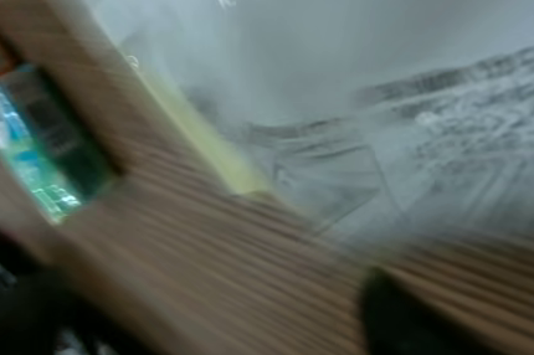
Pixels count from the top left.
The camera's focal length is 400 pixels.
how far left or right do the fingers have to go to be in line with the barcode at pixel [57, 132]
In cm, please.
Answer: I'd say 7.6 cm left.
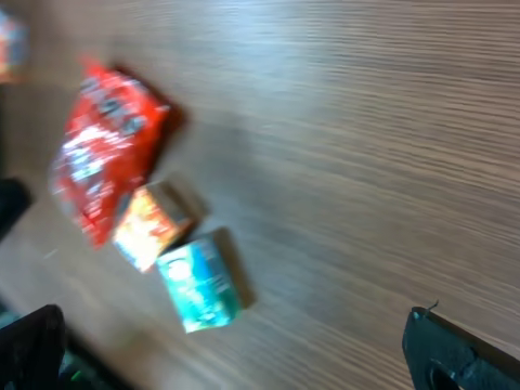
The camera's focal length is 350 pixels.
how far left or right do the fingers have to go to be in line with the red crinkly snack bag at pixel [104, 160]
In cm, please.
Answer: I'd say 11.8 cm left.
